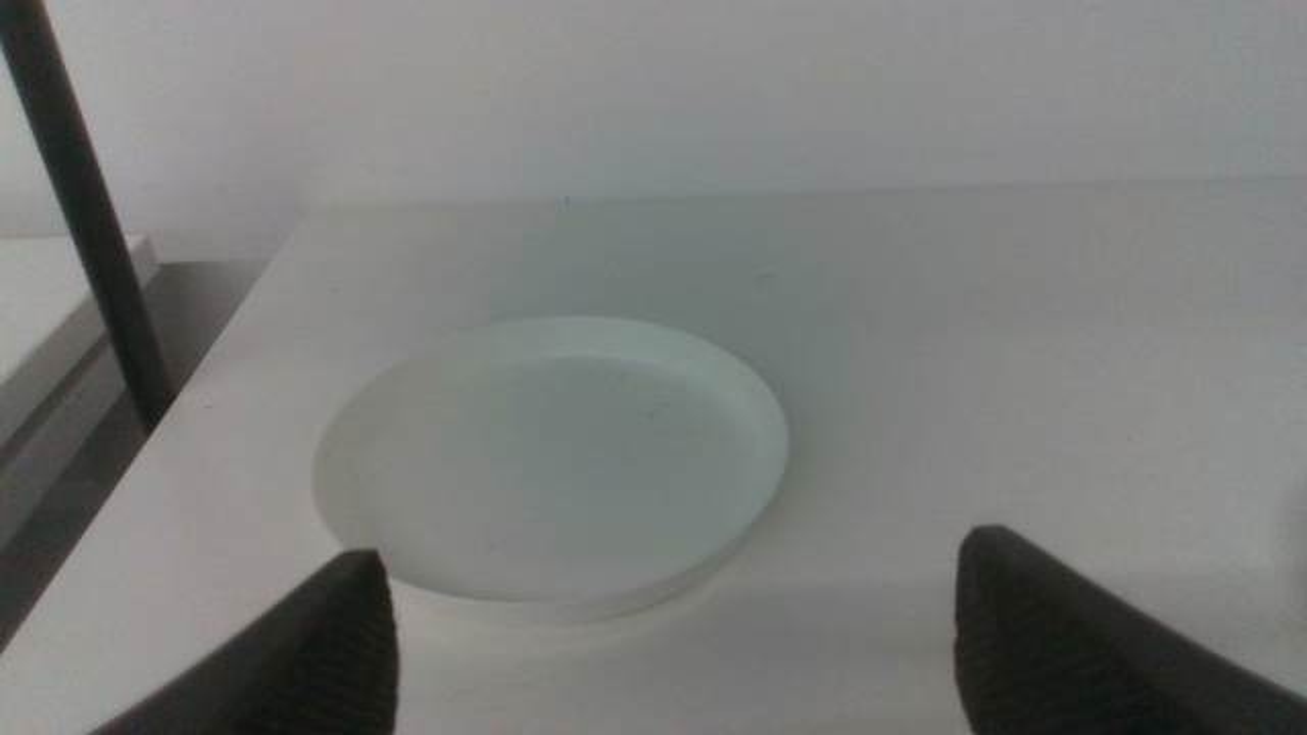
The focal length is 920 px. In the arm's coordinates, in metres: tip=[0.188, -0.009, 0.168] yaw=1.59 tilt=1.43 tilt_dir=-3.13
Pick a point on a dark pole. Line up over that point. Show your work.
Dark pole: pixel (33, 60)
Where the gripper would land: below the picture
Offset right in the picture ≈ -0.257 m
Offset up in the picture ≈ 0.313 m
Picture right, in the arm's axes = (cos(yaw), sin(yaw)) = (cos(1.59), sin(1.59)) = (-0.019, 1.000)
Picture up, in the arm's axes = (-sin(yaw), cos(yaw)) = (-1.000, -0.019)
Move = offset right × picture right + offset up × picture up = -0.257 × (-0.019, 1.000) + 0.313 × (-1.000, -0.019) = (-0.308, -0.263) m
Goal = tip + move = (0.188, -0.009) + (-0.308, -0.263) = (-0.120, -0.272) m
Length of the move = √((-0.308)² + (-0.263)²) = 0.405 m
Lined up before moving (within 0.02 m)? 0.405 ≥ 0.02, so no
